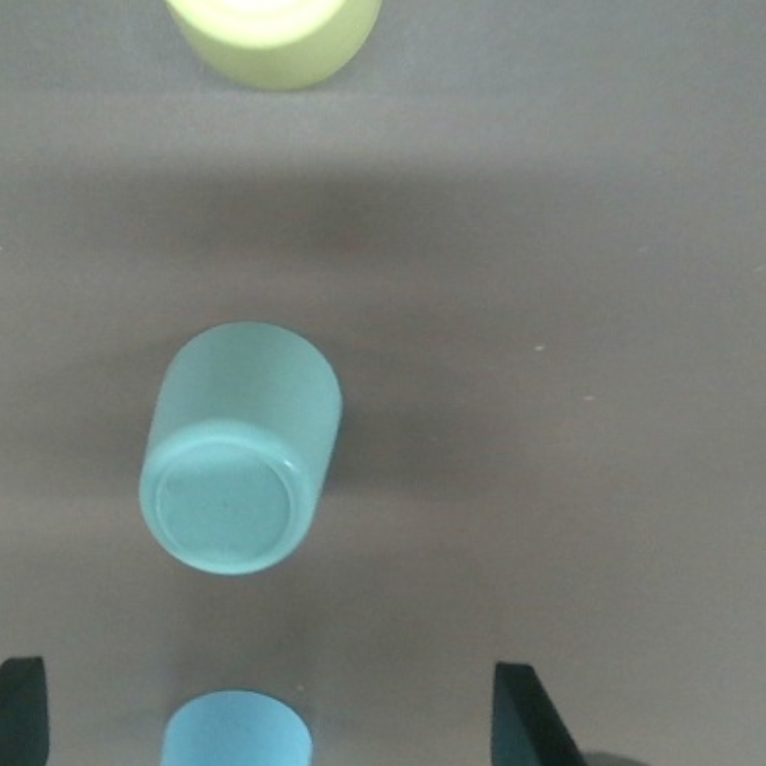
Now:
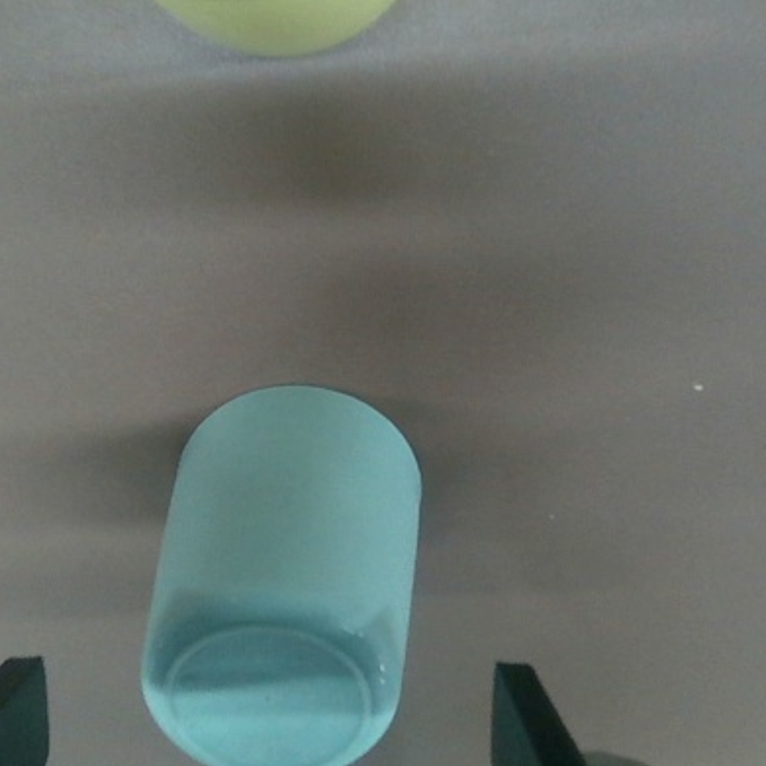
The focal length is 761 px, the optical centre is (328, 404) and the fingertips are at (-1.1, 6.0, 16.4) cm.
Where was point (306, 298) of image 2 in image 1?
[269, 259]
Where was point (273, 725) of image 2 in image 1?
[227, 520]
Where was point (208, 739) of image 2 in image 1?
[181, 532]
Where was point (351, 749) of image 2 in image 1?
[278, 547]
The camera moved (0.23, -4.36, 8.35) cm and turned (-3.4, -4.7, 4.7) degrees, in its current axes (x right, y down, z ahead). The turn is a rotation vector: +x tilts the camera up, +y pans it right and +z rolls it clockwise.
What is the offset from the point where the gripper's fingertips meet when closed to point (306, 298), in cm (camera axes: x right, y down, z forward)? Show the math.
Match in image 1: (269, 259)
Lens distortion: small
With the camera's turn undone = (269, 259) rotated by (3.4, 4.7, -4.7) degrees = (317, 215)
Parallax in y = 215 - 298 = -83 px
Pixels from centre = 215 - 404 = -189 px
Depth = (focal length * move down - pixels from centre * move ahead) / parallax = (761 * (-4.36) - (-189) * 8.35) / (-83) = (-3317.96 - (-1578.15)) / (-83) = -1739.81 / (-83) = 21.0 cm
Right of the camera = (x - centre x) * depth / focal length = (306 - 328) * 21.0 / 761 = -0.6 cm
Down from the camera = (y - centre y) * depth / focal length = (298 - 404) * 21.0 / 761 = -2.9 cm
Offset = (right, down, depth) - fingertips = (-0.6, -2.9, 21.0) - (-1.1, 6.0, 16.4) = (0.5, -8.9, 4.6) cm
Between the fingers? no
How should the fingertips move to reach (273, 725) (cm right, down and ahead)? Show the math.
Match in image 1: (227, 520)
Lens distortion: small
With the camera's turn undone = (227, 520) rotated by (3.4, 4.7, -4.7) degrees = (298, 479)
Parallax in y = 479 - 725 = -246 px
Pixels from centre = 479 - 404 = 75 px
Depth = (focal length * move down - pixels from centre * move ahead) / parallax = (761 * (-4.36) - 75 * 8.35) / (-246) = (-3317.96 - 626.25) / (-246) = -3944.21 / (-246) = 16.0 cm
Right of the camera = (x - centre x) * depth / focal length = (273 - 328) * 16.0 / 761 = -1.2 cm
Down from the camera = (y - centre y) * depth / focal length = (725 - 404) * 16.0 / 761 = 6.7 cm
Offset = (right, down, depth) - fingertips = (-1.2, 6.7, 16.0) - (-1.1, 6.0, 16.4) = (-0.1, 0.7, -0.4) cm
Between the fingers? yes
